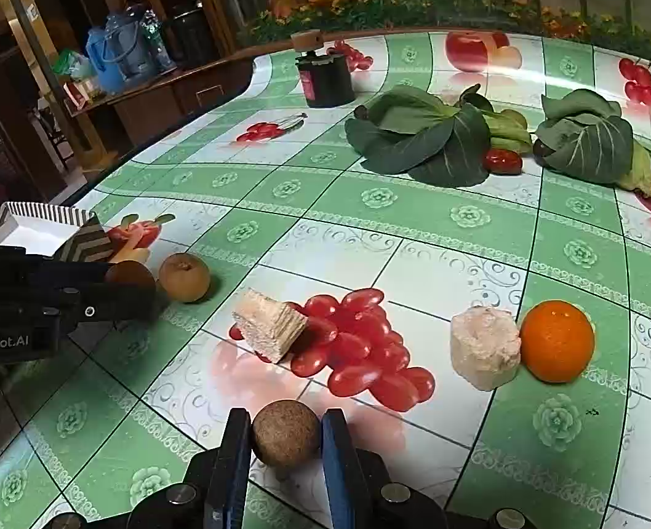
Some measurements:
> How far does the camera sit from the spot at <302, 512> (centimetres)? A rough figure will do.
11 centimeters
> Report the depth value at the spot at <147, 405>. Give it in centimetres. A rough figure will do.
15 centimeters
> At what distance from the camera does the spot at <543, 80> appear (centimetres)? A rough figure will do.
34 centimeters
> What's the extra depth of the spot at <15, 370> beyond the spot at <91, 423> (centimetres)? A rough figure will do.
4 centimeters
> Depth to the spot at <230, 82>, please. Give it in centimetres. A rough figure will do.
132 centimeters
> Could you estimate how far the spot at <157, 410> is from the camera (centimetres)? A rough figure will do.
15 centimeters
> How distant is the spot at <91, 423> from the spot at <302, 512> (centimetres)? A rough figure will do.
11 centimeters
